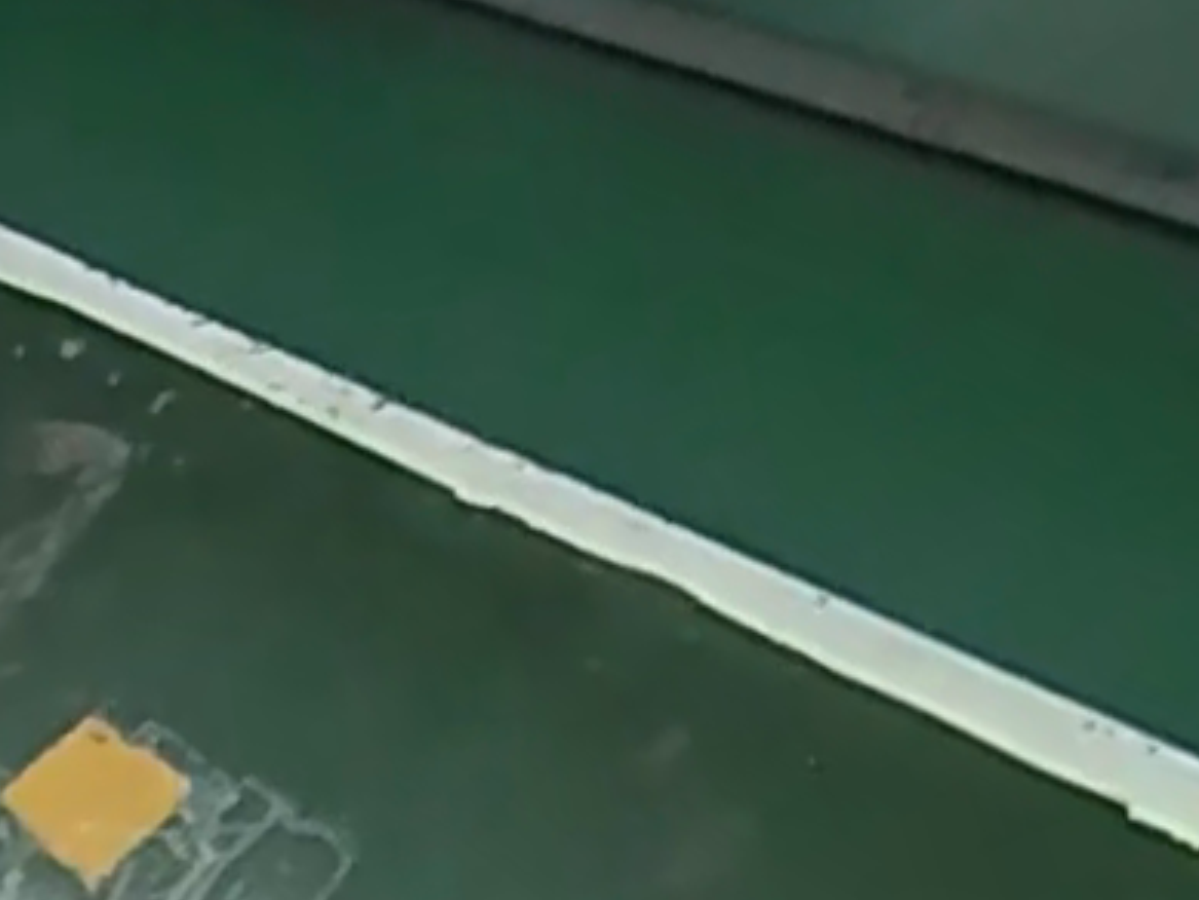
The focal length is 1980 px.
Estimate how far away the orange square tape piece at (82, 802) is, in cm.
59.1
